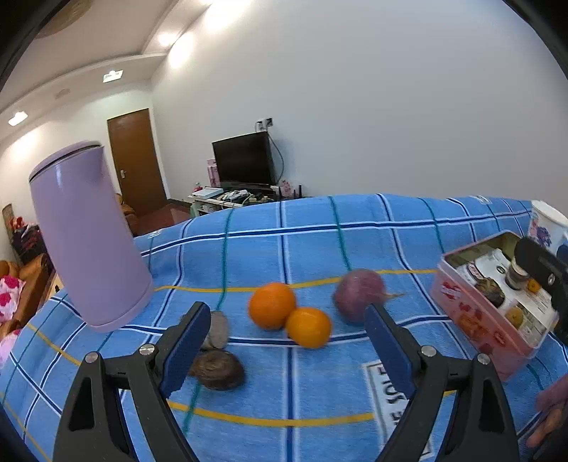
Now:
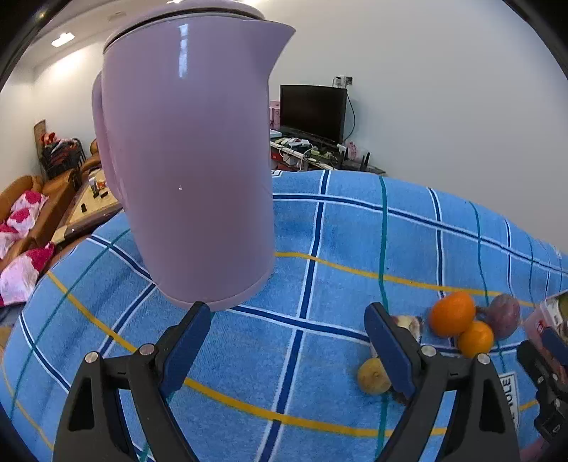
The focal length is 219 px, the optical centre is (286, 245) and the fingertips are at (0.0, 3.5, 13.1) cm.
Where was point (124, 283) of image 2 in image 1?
[69, 321]
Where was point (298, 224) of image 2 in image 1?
[169, 265]
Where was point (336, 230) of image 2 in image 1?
[191, 262]
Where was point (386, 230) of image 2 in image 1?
[225, 251]
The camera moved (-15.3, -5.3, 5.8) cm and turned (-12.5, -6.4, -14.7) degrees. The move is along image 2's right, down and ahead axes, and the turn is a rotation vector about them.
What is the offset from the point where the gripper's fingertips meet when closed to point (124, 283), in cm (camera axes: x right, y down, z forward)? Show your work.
In image 1: (69, 321)
Lens distortion: too large to triangulate
Depth ≈ 18.1 cm
Right of the camera ≈ -16.9 cm
Down from the camera ≈ 4.0 cm
Offset = (right, down, depth) - fingertips = (-16.9, 4.0, 18.1) - (0.0, 3.5, 13.1) = (-16.9, 0.5, 5.0) cm
Would closing now pinch that exact spot? no
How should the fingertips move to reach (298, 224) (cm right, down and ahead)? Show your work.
In image 1: (169, 265)
Lens distortion: too large to triangulate
Depth ≈ 25.7 cm
Right of the camera = (x - centre x) × depth / focal length = (298 - 286) × 25.7 / 219 = 1.4 cm
Down from the camera = (y - centre y) × depth / focal length = (224 - 245) × 25.7 / 219 = -2.5 cm
Offset = (right, down, depth) - fingertips = (1.4, -2.5, 25.7) - (0.0, 3.5, 13.1) = (1.4, -6.0, 12.6) cm
Would closing now pinch that exact spot? no
